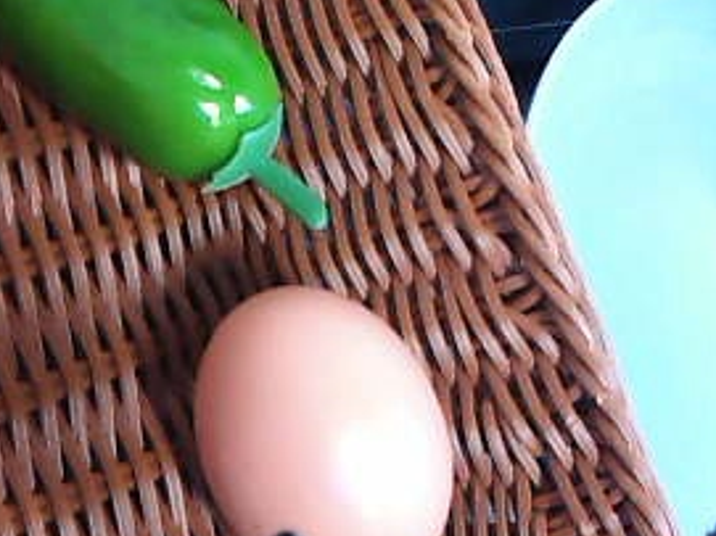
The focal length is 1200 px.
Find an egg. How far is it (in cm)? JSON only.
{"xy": [321, 429], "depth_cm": 20.9}
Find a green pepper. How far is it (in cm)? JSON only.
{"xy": [133, 48], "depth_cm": 20.7}
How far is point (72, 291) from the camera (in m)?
0.23
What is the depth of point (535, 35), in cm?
33.3
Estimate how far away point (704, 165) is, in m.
0.38
